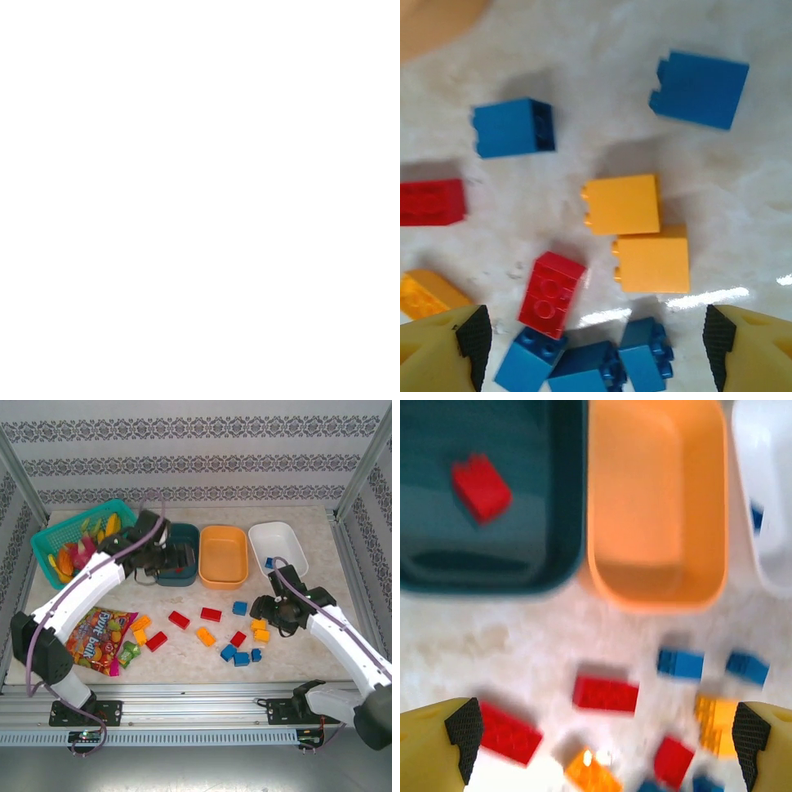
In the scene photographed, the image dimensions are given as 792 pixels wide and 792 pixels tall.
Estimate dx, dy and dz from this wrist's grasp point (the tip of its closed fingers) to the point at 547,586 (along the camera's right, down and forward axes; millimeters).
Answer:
(-42, -42, 162)

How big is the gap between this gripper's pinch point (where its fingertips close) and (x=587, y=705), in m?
0.232

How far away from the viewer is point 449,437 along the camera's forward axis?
0.286 metres

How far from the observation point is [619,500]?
1.158 ft

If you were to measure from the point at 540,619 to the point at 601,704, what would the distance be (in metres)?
0.104

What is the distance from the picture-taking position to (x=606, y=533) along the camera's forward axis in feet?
1.130

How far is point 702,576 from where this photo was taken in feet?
1.161

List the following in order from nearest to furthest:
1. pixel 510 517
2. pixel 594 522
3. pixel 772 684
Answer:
pixel 510 517 → pixel 594 522 → pixel 772 684

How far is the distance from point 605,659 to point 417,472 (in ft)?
0.805

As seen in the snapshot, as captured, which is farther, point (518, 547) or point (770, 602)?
point (770, 602)

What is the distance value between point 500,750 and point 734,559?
323 mm

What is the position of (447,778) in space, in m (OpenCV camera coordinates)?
(-0.035, 0.043, 0.076)

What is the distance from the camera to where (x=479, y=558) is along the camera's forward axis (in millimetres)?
292

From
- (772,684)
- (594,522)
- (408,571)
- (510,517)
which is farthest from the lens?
(772,684)

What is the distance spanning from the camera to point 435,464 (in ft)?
0.921

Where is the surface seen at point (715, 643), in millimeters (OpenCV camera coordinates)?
(154, 60, 409)

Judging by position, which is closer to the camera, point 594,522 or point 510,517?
point 510,517

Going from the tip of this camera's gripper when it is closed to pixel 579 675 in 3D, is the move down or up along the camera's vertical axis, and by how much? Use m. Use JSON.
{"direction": "down", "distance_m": 0.044}

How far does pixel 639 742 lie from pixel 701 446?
0.345 meters

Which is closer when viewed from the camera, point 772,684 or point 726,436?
point 726,436

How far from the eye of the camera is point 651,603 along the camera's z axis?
294mm

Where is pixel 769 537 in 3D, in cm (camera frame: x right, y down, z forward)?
(25.2, -8.5, 45.6)

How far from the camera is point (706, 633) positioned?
403mm

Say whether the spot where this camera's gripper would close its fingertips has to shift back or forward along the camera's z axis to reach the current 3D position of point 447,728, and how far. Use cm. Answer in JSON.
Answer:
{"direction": "back", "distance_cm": 1.7}

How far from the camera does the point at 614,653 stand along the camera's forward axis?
348mm

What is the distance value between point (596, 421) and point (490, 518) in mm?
161

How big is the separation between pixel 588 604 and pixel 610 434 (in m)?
0.188
